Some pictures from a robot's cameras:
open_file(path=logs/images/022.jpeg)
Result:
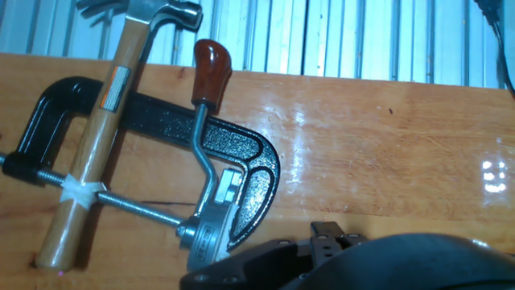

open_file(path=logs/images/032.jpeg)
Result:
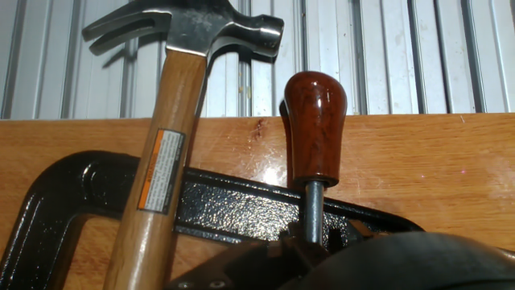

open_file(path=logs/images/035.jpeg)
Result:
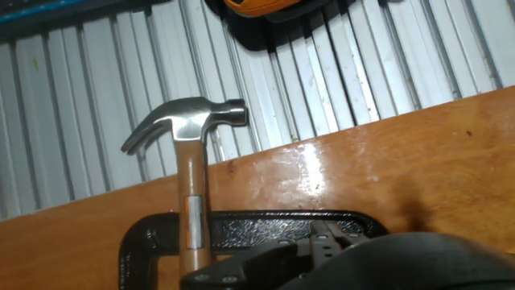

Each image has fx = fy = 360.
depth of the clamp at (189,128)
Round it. ~39 cm
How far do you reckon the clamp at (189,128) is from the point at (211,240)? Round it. ~12 cm
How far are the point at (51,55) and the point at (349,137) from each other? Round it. ~38 cm
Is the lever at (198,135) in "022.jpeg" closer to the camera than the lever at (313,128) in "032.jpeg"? no
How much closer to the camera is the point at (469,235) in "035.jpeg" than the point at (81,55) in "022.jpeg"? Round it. 8 cm
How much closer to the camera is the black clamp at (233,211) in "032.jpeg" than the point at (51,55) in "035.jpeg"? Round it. 20 cm
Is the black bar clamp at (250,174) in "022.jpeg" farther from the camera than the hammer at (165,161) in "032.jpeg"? yes
